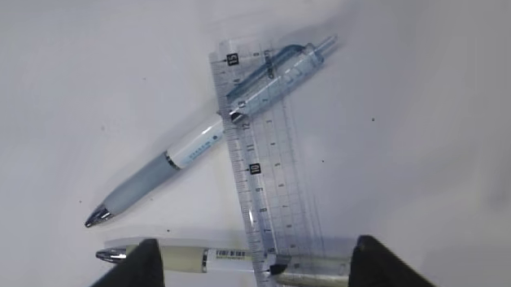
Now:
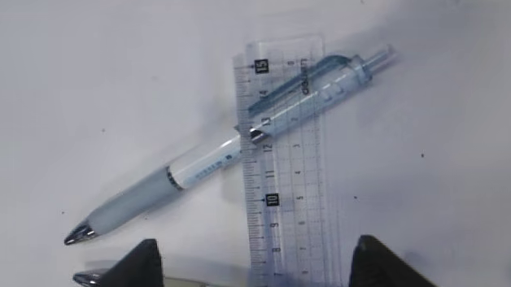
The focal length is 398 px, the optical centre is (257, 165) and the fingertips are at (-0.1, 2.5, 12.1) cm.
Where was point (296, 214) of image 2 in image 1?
[276, 178]
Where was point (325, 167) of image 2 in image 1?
[295, 137]
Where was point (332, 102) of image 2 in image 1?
[294, 83]
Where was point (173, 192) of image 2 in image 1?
[173, 172]
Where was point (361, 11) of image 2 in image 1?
[309, 8]
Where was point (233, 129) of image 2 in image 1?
[216, 114]
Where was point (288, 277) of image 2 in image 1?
[276, 231]
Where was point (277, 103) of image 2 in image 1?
[250, 89]
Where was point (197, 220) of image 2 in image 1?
[195, 194]
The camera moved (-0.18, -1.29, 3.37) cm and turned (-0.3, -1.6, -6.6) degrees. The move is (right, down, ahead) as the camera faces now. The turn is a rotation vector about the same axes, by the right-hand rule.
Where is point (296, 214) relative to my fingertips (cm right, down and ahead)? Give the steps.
Same point in image 1: (276, 178)
Lens distortion: small
Corrected for the turn = (276, 178) rotated by (0.3, 1.6, 6.6) degrees = (286, 179)
Shift in y = 179 - 214 = -35 px
Pixels from centre = 179 - 165 = 14 px
Depth = (focal length * move down - pixels from centre * move ahead) / shift = (398 * (-1.29) - 14 * 3.37) / (-35) = (-513.42 - 47.18) / (-35) = -560.6 / (-35) = 16.0 cm
Right of the camera = (x - centre x) * depth / focal length = (296 - 257) * 16.0 / 398 = 1.6 cm
Down from the camera = (y - centre y) * depth / focal length = (214 - 165) * 16.0 / 398 = 2.0 cm
From the fingertips = (right, down, depth) - fingertips = (1.6, 2.0, 16.0) - (-0.1, 2.5, 12.1) = (1.7, -0.5, 3.9) cm
If I closed now, would that point be between the fingertips? no
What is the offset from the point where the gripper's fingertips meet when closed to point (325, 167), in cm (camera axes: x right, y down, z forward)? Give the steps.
Same point in image 1: (295, 137)
Lens distortion: small
Corrected for the turn = (295, 137) rotated by (0.3, 1.6, 6.6) degrees = (309, 140)
Shift in y = 140 - 167 = -27 px
Pixels from centre = 140 - 165 = -25 px
Depth = (focal length * move down - pixels from centre * move ahead) / shift = (398 * (-1.29) - (-25) * 3.37) / (-27) = (-513.42 - (-84.25)) / (-27) = -429.17 / (-27) = 15.9 cm
Right of the camera = (x - centre x) * depth / focal length = (325 - 257) * 15.9 / 398 = 2.7 cm
Down from the camera = (y - centre y) * depth / focal length = (167 - 165) * 15.9 / 398 = 0.1 cm
From the fingertips = (right, down, depth) - fingertips = (2.7, 0.1, 15.9) - (-0.1, 2.5, 12.1) = (2.8, -2.4, 3.8) cm
If I closed now, would that point be between the fingertips? no
